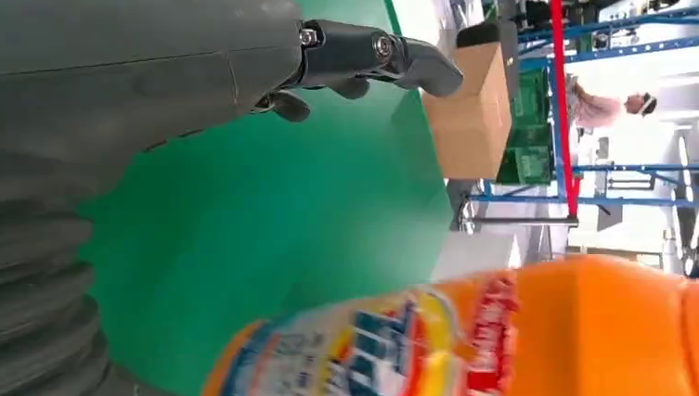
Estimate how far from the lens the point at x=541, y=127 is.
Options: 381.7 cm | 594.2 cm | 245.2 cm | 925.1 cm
245.2 cm
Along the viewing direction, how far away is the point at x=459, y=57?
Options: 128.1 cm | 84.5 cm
84.5 cm
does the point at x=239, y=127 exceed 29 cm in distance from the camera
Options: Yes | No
Yes
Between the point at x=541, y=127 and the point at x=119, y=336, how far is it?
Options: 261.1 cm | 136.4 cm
261.1 cm
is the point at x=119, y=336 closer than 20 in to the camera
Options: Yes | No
Yes
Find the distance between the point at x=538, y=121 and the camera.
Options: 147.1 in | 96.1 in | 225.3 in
96.1 in
